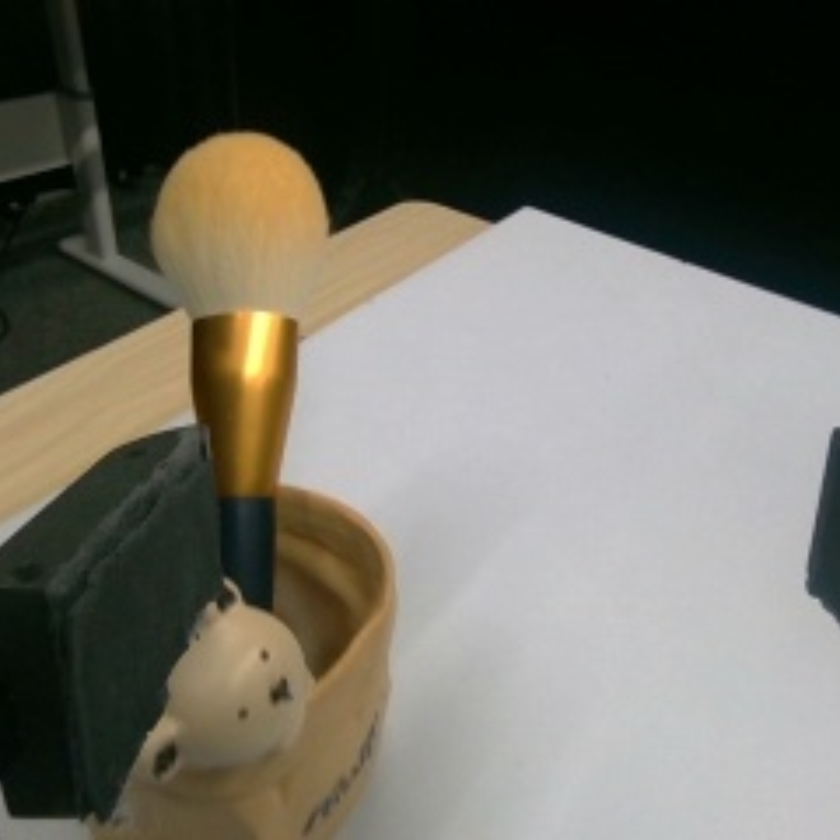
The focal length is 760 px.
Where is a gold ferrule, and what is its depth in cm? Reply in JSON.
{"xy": [243, 341], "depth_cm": 18.8}
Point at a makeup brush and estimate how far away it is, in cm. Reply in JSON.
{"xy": [239, 225], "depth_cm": 18.6}
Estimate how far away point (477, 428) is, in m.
0.362
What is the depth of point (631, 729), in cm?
24.8
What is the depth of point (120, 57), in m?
1.988
